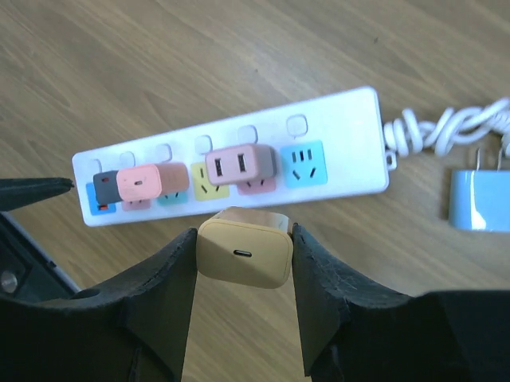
Which side of centre, right or left, is the only one the pink adapter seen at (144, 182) is present in? left
If a cursor that belongs on the pink adapter sat on the white power strip instead, which way would it be off, left or right? right
If a detector's box for the plug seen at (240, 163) landed squarely on the white power strip, is the box displaced to the left or right of where it belongs? right
